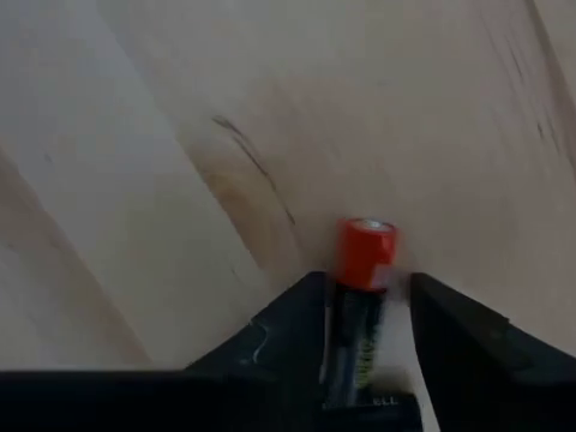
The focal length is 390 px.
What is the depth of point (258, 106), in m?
0.097
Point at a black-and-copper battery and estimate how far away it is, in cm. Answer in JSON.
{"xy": [367, 234], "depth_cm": 9.7}
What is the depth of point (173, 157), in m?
0.100
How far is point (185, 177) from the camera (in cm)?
10.1
